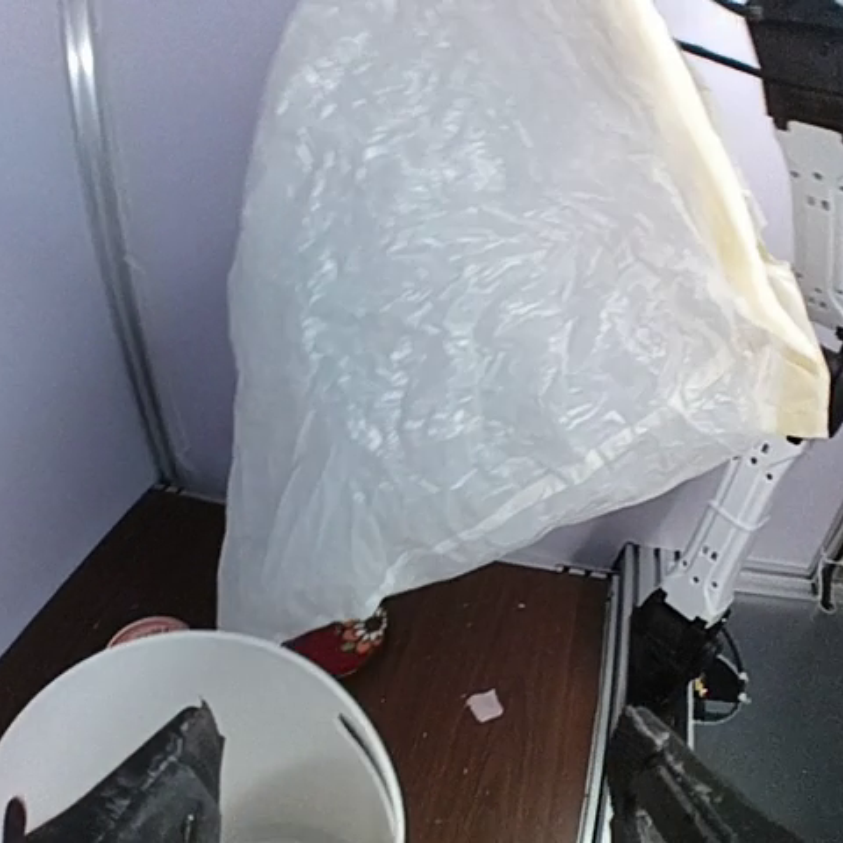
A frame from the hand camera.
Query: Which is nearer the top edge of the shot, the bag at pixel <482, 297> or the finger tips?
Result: The bag at pixel <482, 297>.
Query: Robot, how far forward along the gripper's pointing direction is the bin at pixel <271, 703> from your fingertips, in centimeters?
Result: 16.1 centimeters.
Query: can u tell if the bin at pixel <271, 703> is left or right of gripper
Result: Left.
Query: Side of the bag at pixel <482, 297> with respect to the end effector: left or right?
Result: Right.
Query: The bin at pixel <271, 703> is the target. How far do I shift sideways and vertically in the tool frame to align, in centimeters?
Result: Left: 8.3 centimeters, down: 18.5 centimeters.
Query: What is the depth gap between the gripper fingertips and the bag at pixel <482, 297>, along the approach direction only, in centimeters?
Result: 21.1 centimeters.
